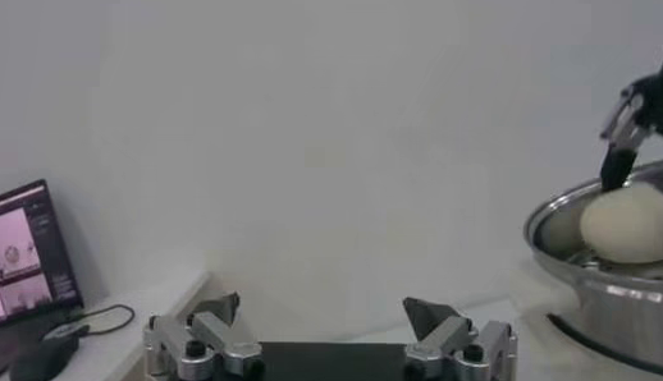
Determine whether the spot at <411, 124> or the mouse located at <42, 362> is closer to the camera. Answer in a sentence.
Between the spot at <411, 124> and the mouse located at <42, 362>, the lens is nearest to the mouse located at <42, 362>.
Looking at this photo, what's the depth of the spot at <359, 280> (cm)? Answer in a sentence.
The distance between the lens and the spot at <359, 280> is 75 centimeters.
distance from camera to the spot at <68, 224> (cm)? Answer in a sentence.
The camera's distance to the spot at <68, 224> comes out to 79 centimeters.
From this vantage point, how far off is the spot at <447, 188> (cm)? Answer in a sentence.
From the viewpoint of this photo, the spot at <447, 188> is 71 centimeters away.
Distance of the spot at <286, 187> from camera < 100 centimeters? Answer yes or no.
Yes
